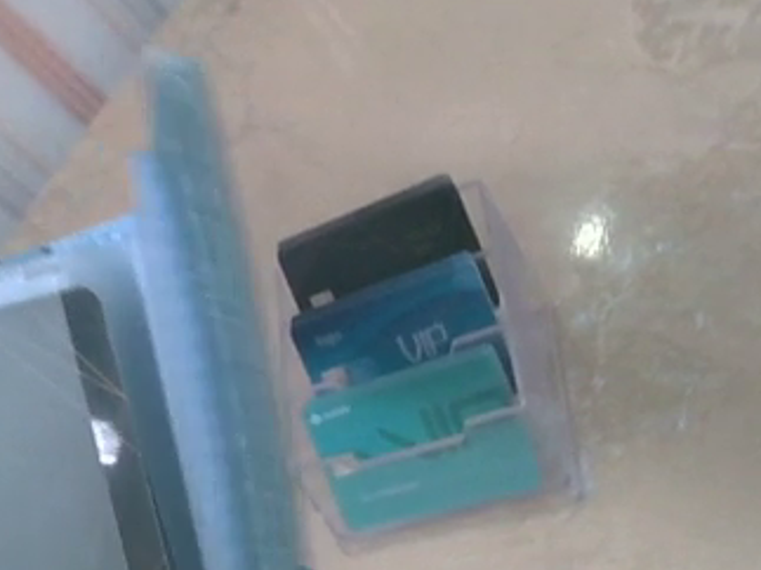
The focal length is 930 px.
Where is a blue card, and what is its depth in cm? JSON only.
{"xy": [429, 312], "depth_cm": 37.1}
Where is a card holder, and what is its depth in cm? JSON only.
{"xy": [458, 436], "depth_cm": 34.8}
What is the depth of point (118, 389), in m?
0.12
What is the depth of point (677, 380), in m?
0.35
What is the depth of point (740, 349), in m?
0.34
